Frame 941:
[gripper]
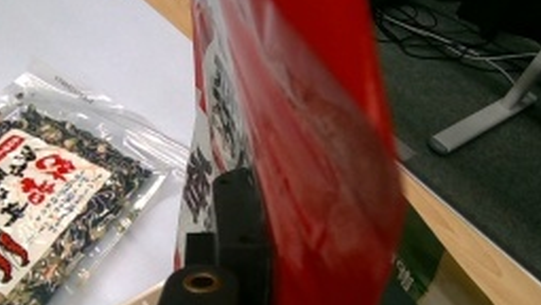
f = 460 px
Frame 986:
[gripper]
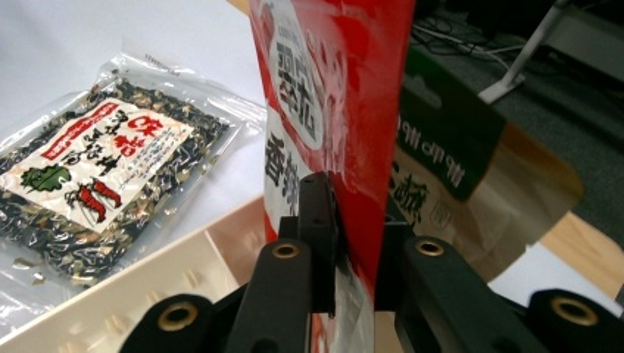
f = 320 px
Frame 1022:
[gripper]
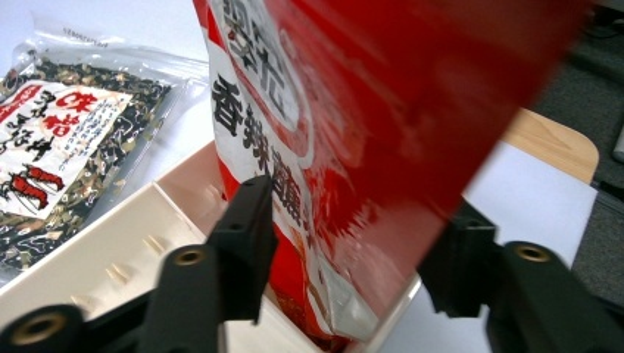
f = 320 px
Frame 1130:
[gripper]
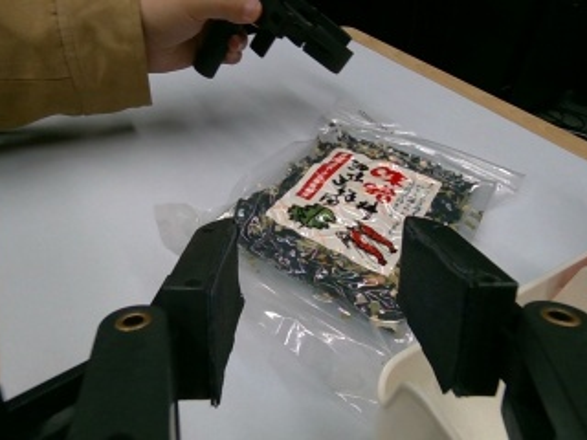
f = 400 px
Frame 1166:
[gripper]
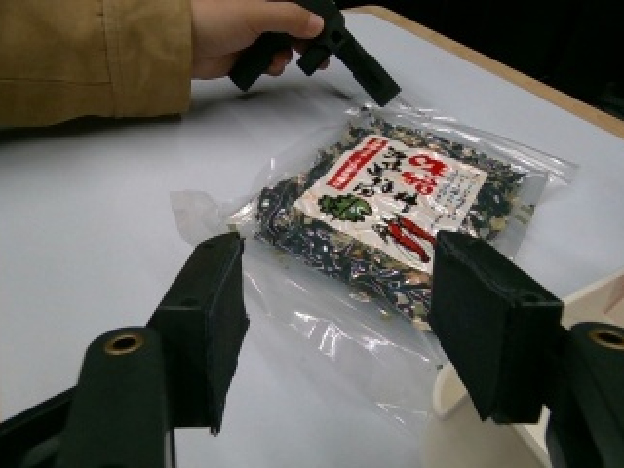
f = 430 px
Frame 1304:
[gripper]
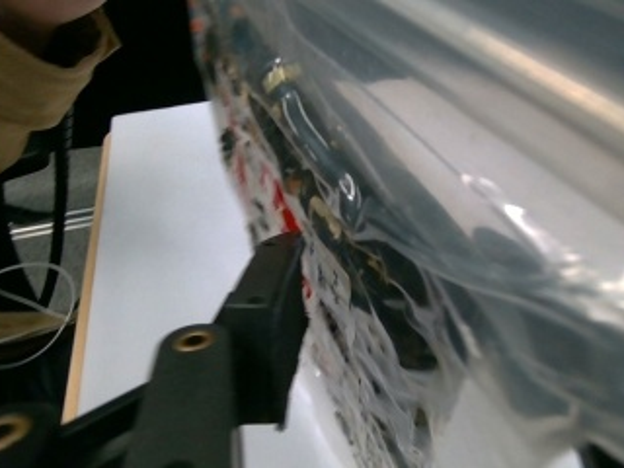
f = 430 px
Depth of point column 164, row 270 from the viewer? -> 34.5 centimetres
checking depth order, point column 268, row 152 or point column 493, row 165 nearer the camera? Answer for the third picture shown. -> point column 268, row 152
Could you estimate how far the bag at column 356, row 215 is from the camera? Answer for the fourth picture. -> 30.0 centimetres
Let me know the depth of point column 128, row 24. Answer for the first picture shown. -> 51.3 centimetres
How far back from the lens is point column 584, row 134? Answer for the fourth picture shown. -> 172.3 centimetres
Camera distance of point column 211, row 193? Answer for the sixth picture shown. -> 40.3 centimetres
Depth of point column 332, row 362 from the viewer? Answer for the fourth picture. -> 22.5 centimetres
